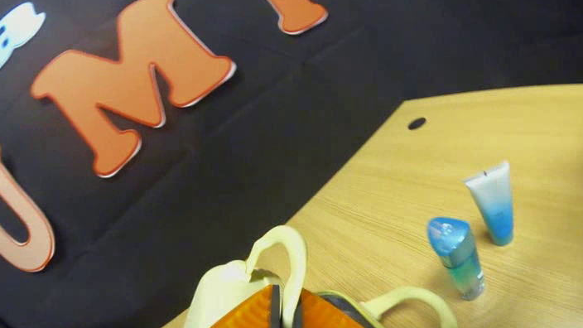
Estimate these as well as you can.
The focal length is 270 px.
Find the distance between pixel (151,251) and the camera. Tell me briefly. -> Looks like 49.9 centimeters.
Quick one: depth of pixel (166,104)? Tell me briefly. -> Depth: 47.0 centimeters.
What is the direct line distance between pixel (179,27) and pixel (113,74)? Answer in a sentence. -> I'd say 17.3 centimeters.
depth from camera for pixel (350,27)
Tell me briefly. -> Approximately 62.1 centimeters.
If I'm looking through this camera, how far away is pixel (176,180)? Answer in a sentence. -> Pixel (176,180) sits about 50.8 centimeters away.
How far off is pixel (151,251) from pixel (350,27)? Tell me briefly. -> Just about 80.2 centimeters.
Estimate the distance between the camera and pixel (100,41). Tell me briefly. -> 38.0 centimeters from the camera.
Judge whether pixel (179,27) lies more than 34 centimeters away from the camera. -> yes
